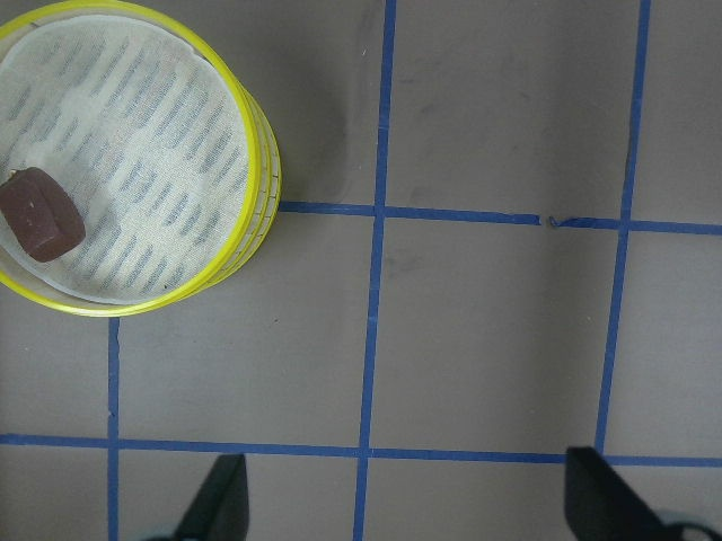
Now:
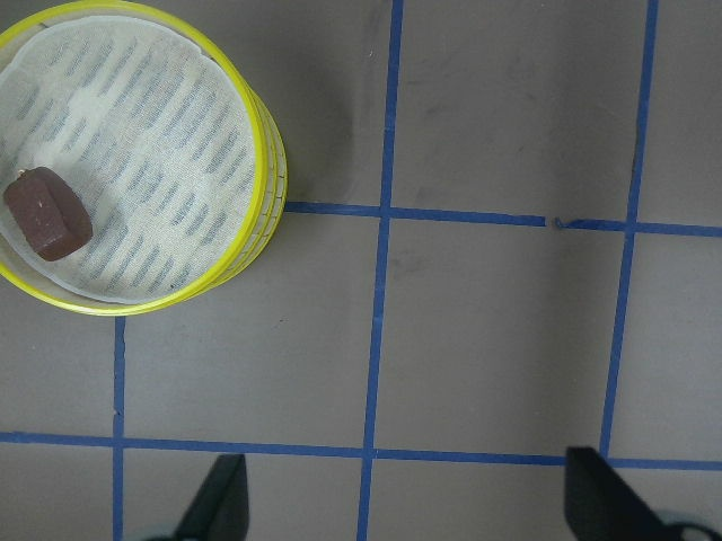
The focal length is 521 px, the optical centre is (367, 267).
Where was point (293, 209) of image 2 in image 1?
[287, 208]
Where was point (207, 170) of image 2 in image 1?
[200, 170]
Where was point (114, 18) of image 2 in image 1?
[105, 18]
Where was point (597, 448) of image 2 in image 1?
[593, 445]
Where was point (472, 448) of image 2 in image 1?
[467, 446]
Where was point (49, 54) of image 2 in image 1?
[40, 54]
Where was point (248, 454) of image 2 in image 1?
[246, 454]
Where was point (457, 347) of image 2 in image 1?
[452, 346]
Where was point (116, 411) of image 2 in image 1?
[111, 413]
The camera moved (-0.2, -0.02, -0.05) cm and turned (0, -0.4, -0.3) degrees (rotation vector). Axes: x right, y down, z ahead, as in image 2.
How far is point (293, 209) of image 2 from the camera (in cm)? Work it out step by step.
Same point in image 1: (287, 208)
Lens distortion: small
With the camera's turn undone = (287, 208) rotated by (0, 0.4, 0.3) degrees = (291, 208)
Disparity in x = 291 - 293 = -2 px, too small to triangulate
Estimated depth ≈ 48.9 cm
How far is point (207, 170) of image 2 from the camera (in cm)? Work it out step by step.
Same point in image 1: (200, 170)
Lens distortion: small
With the camera's turn undone = (200, 170) rotated by (0, 0.4, 0.3) degrees = (205, 169)
Disparity in x = 205 - 207 = -2 px, too small to triangulate
Estimated depth ≈ 39.7 cm
